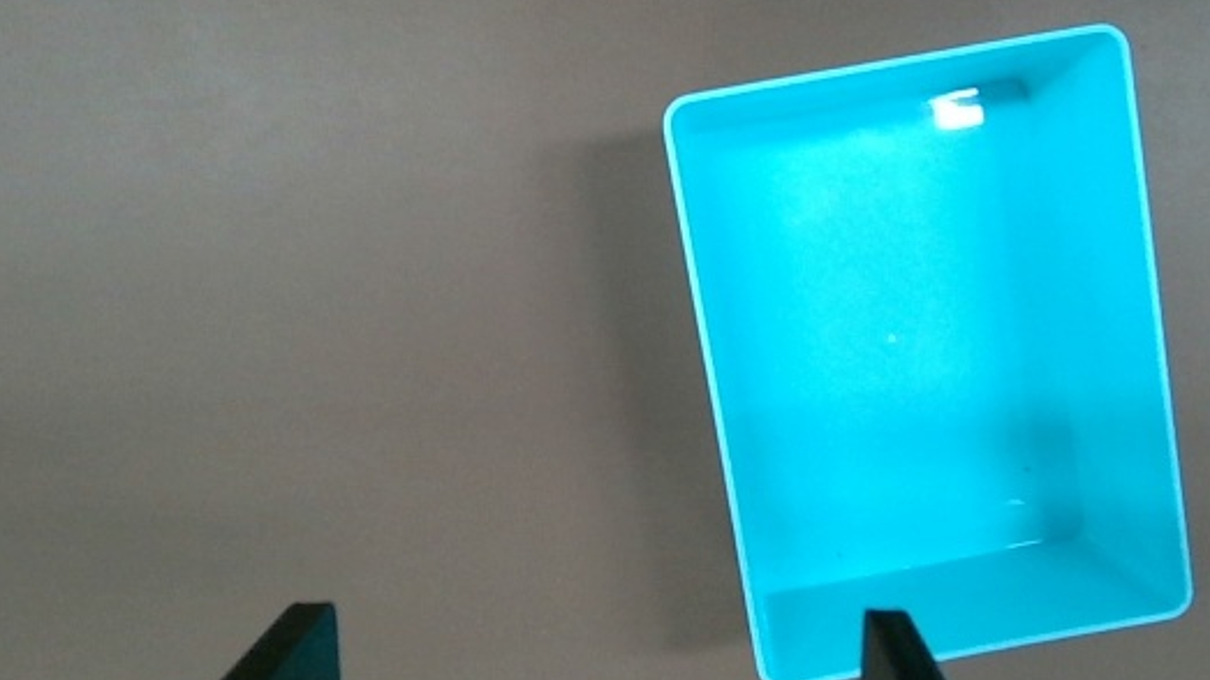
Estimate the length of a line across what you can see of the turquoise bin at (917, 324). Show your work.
Physical size ≈ 31.9 cm
Opposite edges: (891, 62), (994, 652)
Size in the image = √((994 - 891)² + (652 - 62)²) = 599 px
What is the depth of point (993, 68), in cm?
49.6
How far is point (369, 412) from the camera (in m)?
0.560
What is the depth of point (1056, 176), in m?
0.526
